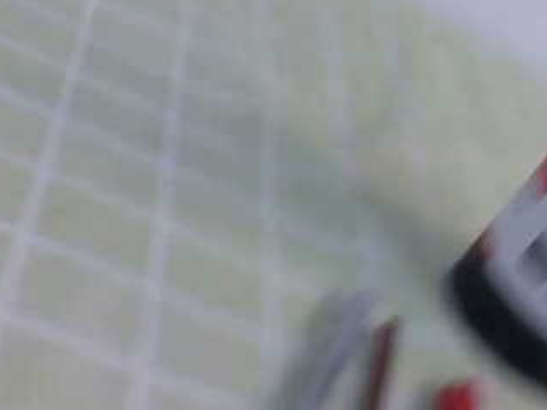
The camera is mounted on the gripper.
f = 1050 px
Please report the distance between the lens and point (199,106). Give it in mm. No need to be exact. Leave out the unit.
479
Which is nearer to the camera, would you say: point (257,19) or point (89,234)?
point (89,234)
Find the depth of point (397,52). Give it in mm. No need to be exact. Leave out the unit.
682
what depth is point (250,2) at
Give it in mm. No need to be exact. Leave out the unit.
615
depth from camera for point (281,230)
Give it in mm. No need to be exact. Leave out the unit.
432
